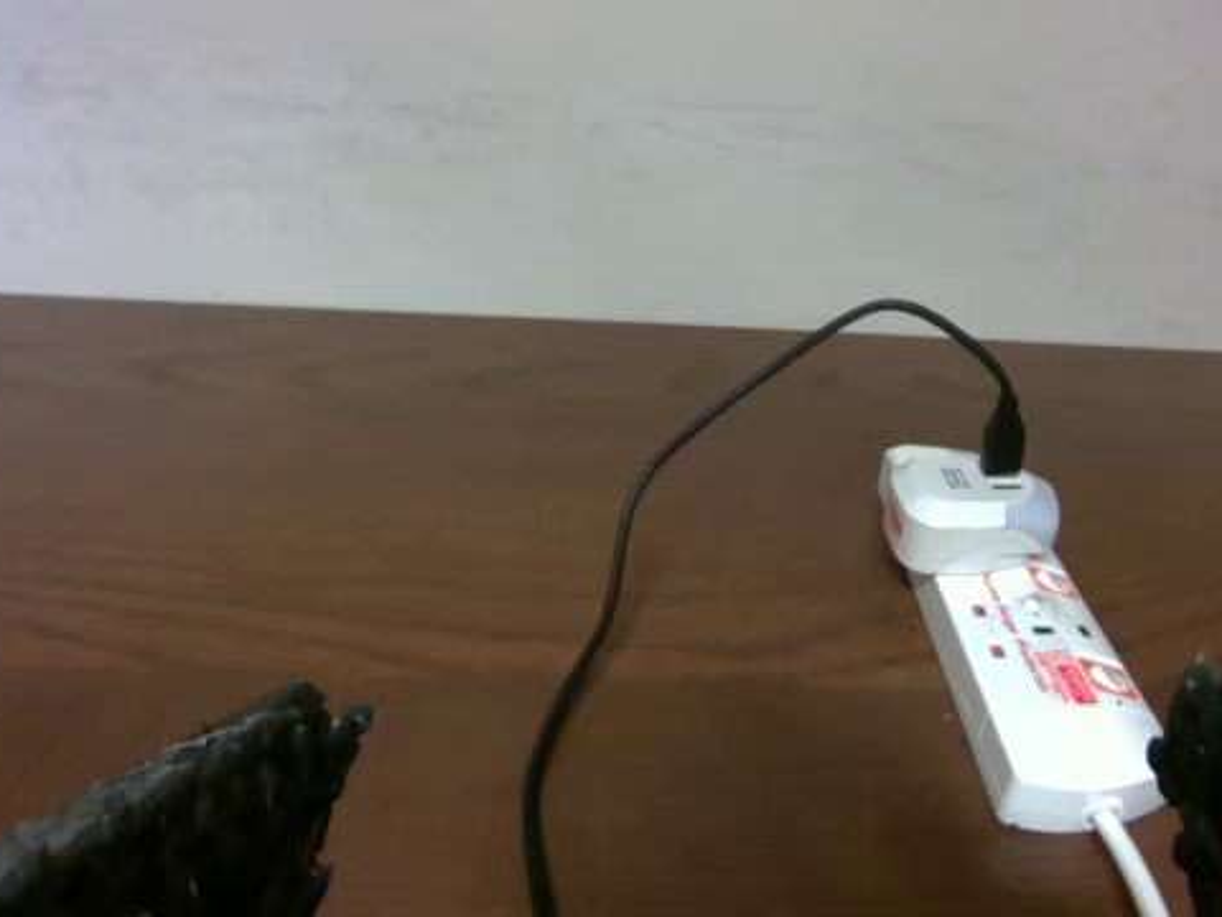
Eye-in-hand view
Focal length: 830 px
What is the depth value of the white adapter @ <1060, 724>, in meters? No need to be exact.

0.28 m

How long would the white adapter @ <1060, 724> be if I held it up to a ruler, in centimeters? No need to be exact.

16 cm

